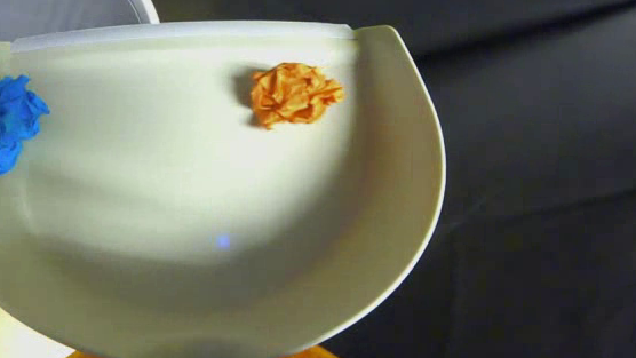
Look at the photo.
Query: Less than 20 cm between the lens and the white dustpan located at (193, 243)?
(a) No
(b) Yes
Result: b
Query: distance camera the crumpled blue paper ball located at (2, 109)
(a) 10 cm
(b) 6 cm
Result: a
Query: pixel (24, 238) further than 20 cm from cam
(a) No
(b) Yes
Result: a
